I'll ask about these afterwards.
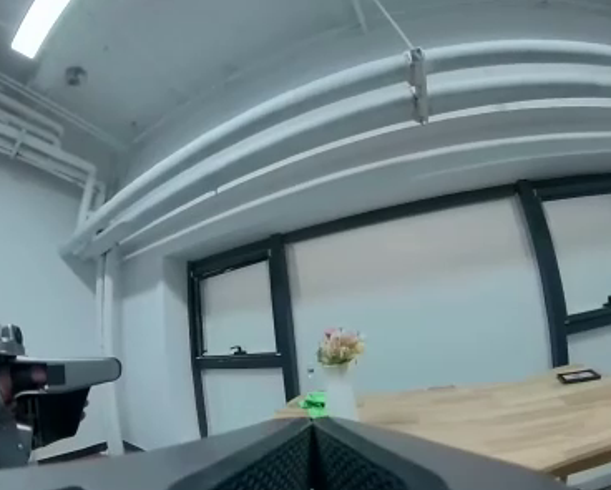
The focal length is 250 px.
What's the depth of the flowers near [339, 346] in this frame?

64 cm.

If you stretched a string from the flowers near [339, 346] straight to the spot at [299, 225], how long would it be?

125 cm.

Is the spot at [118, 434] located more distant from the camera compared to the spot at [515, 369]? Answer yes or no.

Yes.

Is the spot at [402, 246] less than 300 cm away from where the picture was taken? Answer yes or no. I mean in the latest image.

Yes.

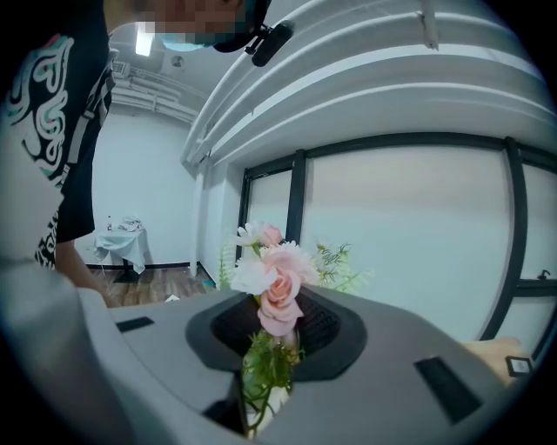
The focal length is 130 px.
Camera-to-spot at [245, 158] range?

145 cm.

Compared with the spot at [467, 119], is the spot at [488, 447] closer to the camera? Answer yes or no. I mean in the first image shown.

Yes.

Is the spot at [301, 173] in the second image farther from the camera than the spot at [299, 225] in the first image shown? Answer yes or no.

No.

